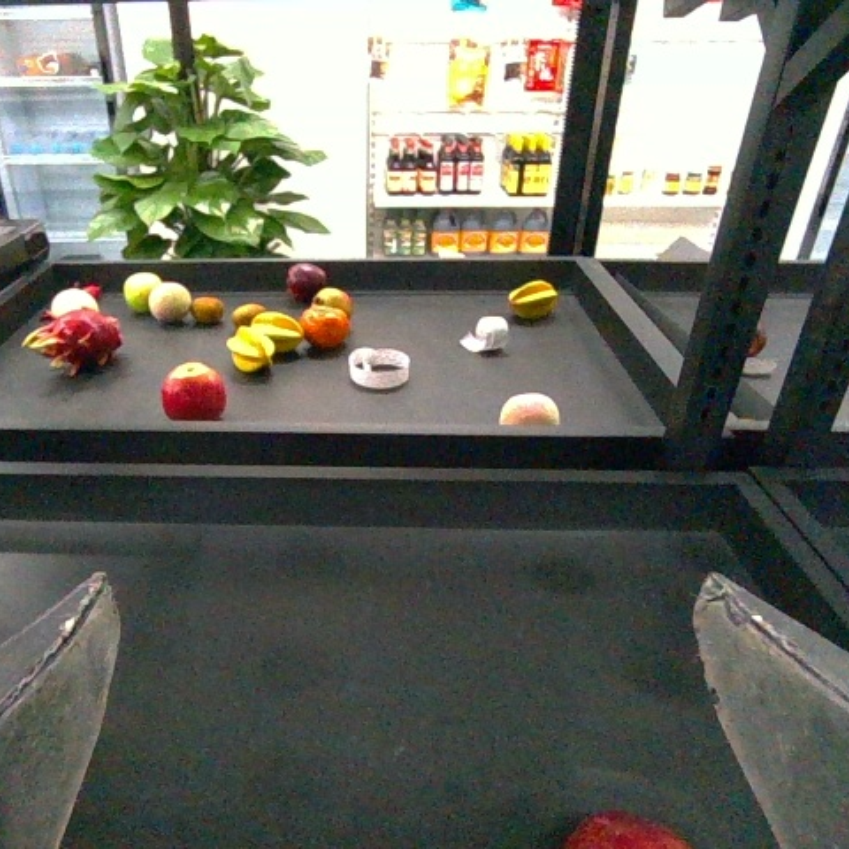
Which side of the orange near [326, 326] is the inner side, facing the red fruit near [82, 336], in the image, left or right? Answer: left
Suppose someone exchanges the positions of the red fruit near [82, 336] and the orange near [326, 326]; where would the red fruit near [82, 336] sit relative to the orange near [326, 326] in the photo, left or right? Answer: right
